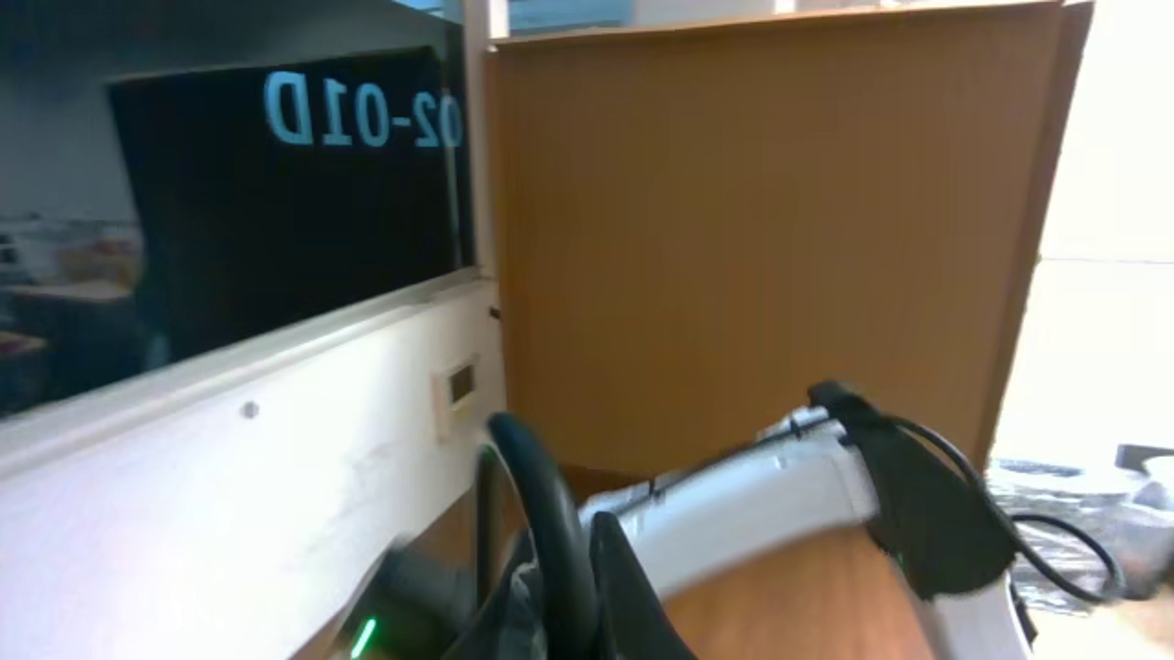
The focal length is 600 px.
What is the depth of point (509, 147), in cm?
104.8
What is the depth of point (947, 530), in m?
0.321
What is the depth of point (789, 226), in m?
0.916
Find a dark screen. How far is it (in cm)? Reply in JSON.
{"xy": [277, 204], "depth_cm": 71.7}
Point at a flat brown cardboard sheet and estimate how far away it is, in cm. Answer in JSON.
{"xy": [771, 241], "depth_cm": 93.2}
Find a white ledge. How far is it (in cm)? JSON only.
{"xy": [241, 495], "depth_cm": 64.6}
